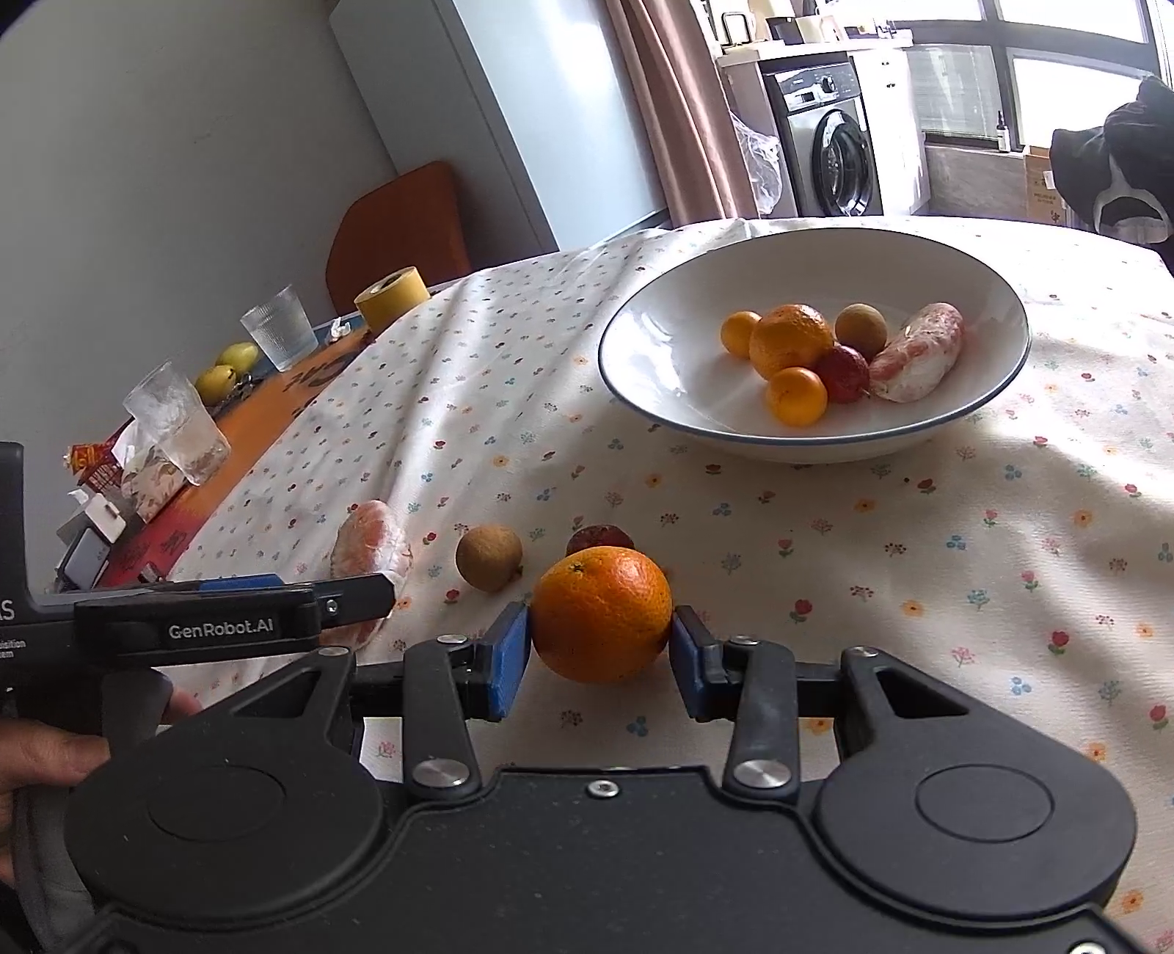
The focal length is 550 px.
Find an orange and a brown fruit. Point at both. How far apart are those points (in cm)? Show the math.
Orange: pixel (601, 607), depth ≈ 12.6 cm
Brown fruit: pixel (486, 551), depth ≈ 21.0 cm
Offset in the image plane ≈ 4.5 cm
Depth offset = 21.0 − 12.6 = 8.4 cm
Total distance = √(offset in the image plane² + depth offset²) = √(4.5² + 8.4²) = 9.5 cm
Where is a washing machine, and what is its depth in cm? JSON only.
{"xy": [817, 104], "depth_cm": 130.0}
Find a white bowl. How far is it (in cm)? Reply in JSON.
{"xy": [666, 362], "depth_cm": 27.1}
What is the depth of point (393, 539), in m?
0.235
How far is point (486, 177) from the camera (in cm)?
96.1
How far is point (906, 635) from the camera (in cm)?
14.2
